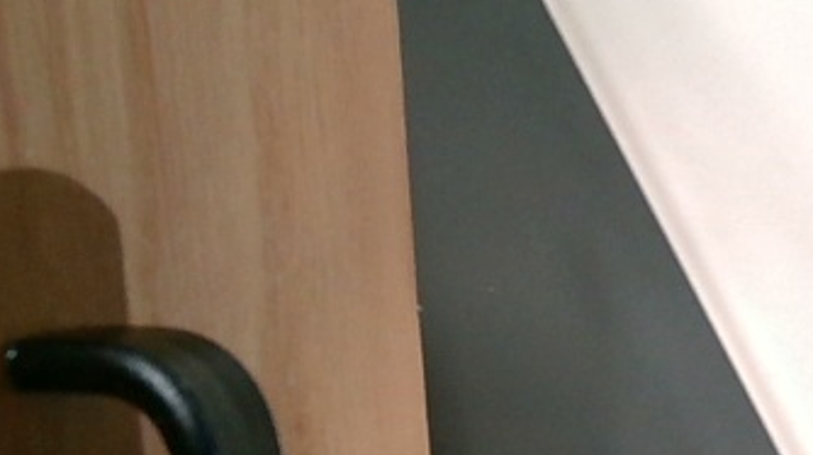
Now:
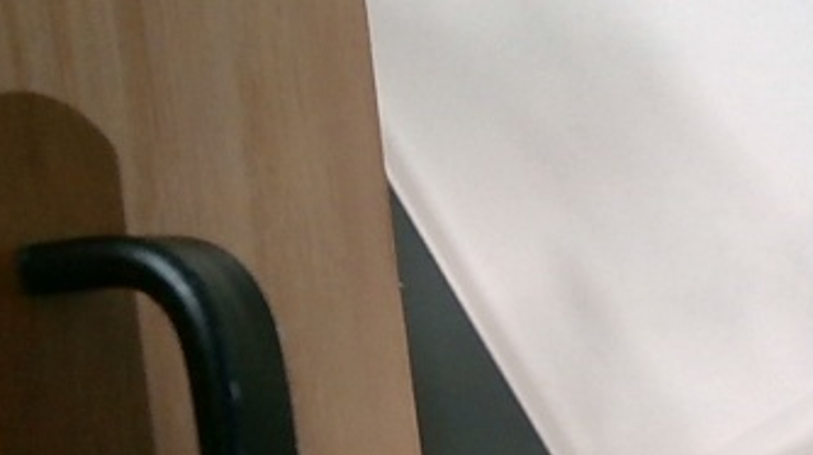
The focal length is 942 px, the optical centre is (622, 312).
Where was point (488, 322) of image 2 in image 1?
[714, 306]
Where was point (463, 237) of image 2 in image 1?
[694, 212]
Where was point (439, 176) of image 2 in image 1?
[671, 144]
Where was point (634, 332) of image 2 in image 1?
out of view
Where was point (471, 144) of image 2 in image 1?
[711, 112]
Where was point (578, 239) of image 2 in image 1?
out of view
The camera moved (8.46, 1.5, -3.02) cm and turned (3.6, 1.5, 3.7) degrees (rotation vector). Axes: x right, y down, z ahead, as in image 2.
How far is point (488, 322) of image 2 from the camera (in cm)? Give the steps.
In image 1: (714, 306)
Lens distortion: small
Corrected for the turn = (714, 306) rotated by (-3.6, -1.5, -3.7) degrees = (691, 360)
Shift in x = 691 − 488 = 203 px
Pixels from centre = 691 − 622 = 69 px
Depth = (focal length × move right − pixels from centre × move ahead) / shift = (942 × 8.46 − 69 × (-3.02)) / 203 = (7969.32 − (-208.38)) / 203 = 8177.7 / 203 = 40.3 cm
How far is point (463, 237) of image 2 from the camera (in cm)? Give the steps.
In image 1: (694, 212)
Lens distortion: small
Corrected for the turn = (694, 212) rotated by (-3.6, -1.5, -3.7) degrees = (664, 268)
Shift in x = 664 − 463 = 201 px
Pixels from centre = 664 − 622 = 42 px
Depth = (focal length × move right − pixels from centre × move ahead) / shift = (942 × 8.46 − 42 × (-3.02)) / 201 = (7969.32 − (-126.84)) / 201 = 8096.16 / 201 = 40.3 cm
